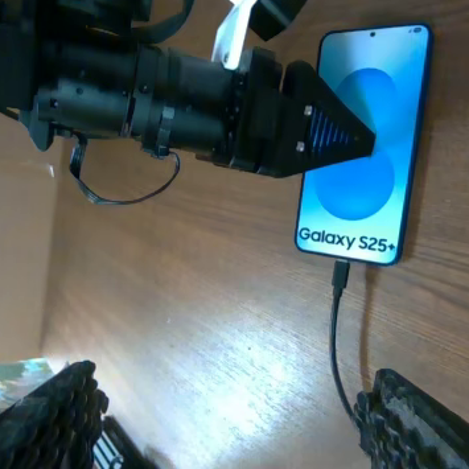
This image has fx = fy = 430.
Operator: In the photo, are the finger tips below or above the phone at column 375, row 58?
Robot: Below.
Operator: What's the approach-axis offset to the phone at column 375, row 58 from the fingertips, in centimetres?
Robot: Approx. 24.3 centimetres.
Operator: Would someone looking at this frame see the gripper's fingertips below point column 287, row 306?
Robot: Yes.
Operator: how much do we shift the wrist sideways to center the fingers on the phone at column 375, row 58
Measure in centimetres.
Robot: 9.4 centimetres to the right.
